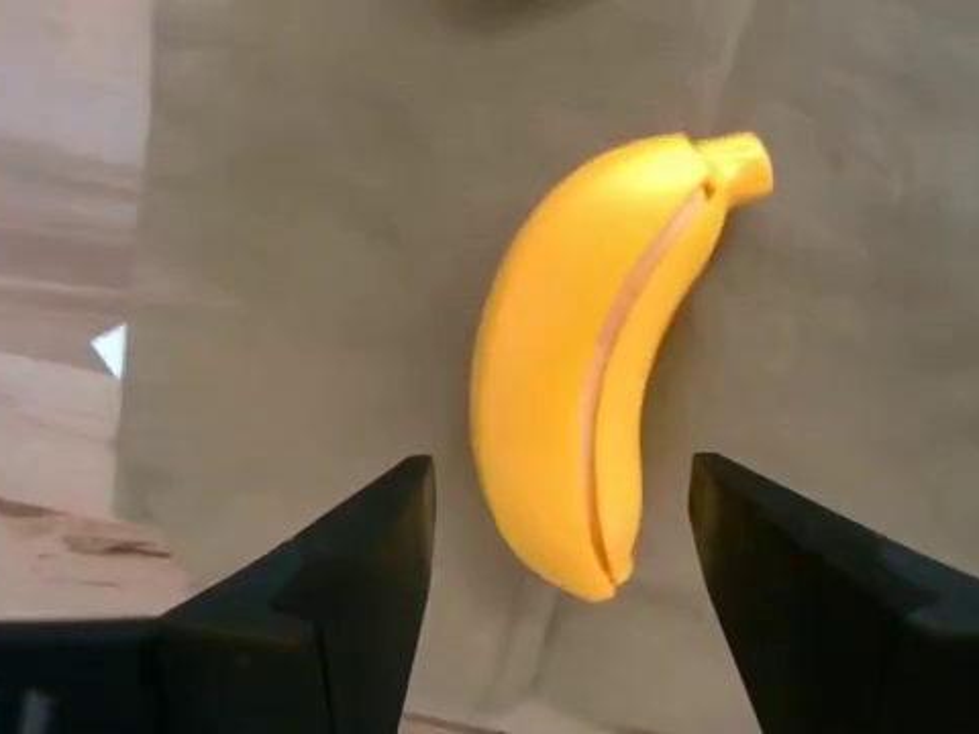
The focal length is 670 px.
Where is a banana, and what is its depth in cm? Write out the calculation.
Location: (614, 241)
Edge pixels: (516, 553), (668, 136)
Span in the image = √((668 − 516)² + (553 − 136)²) = 444 px
Physical span ≈ 8.8 cm
Distance = focal length × physical span ÷ span in the image = 670 × 8.8 ÷ 444 = 13.3 cm
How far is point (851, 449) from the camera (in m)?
0.154
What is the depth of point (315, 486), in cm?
17.4
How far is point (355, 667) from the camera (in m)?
0.068
